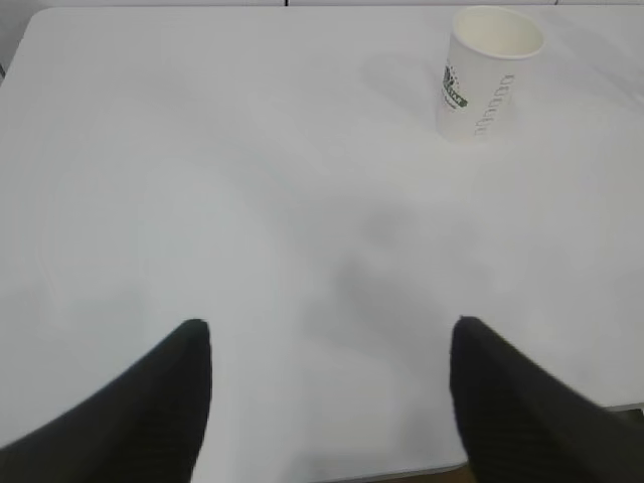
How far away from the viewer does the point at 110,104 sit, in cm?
44.3
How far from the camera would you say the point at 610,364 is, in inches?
12.4
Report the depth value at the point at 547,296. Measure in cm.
34.6
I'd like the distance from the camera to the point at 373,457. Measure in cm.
27.3
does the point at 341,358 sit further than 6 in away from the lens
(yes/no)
Yes
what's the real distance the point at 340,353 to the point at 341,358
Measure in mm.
3
